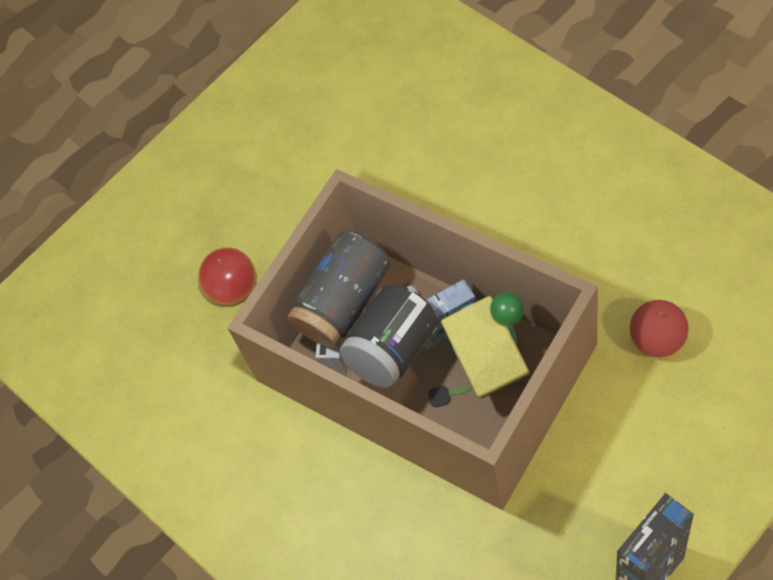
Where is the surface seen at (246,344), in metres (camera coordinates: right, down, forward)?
(-0.176, 0.069, 1.674)

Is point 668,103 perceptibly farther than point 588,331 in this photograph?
Yes

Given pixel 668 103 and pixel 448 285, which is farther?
pixel 668 103

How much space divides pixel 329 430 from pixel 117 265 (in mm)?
417

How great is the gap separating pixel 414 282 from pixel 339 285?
0.639 feet

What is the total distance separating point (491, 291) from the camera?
177.1 cm

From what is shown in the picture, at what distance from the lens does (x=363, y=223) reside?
1811mm

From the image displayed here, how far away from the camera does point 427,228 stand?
67.26 inches

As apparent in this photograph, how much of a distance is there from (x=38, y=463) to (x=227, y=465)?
1005mm

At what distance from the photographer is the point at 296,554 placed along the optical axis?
168.9 cm

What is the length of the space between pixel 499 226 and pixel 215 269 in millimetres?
400

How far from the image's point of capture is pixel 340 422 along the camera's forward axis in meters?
1.750

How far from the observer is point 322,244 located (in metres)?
1.771

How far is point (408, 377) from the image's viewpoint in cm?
177.6

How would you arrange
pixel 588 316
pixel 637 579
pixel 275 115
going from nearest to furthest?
pixel 637 579, pixel 588 316, pixel 275 115

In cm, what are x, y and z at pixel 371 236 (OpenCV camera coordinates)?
(-2.0, -7.4, 183.6)

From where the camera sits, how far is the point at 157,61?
10.015ft
